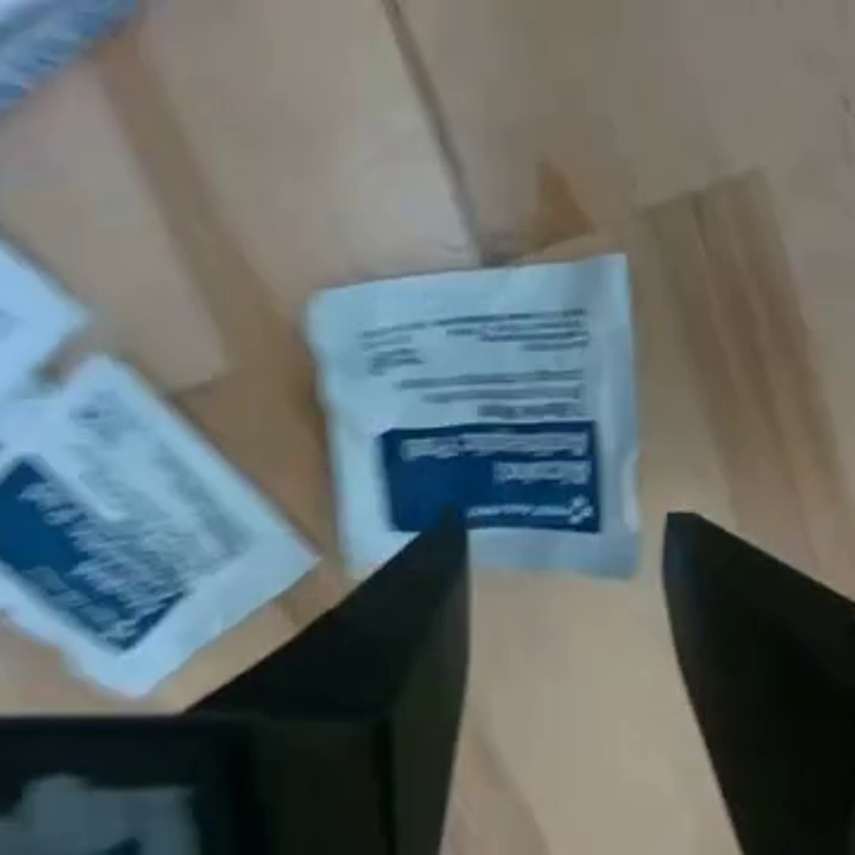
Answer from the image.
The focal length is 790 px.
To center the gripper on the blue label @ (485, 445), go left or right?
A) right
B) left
B

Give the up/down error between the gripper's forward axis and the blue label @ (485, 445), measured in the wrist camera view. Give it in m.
Up by 0.009 m

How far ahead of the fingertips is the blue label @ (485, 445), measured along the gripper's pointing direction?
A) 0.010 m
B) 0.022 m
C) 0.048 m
B

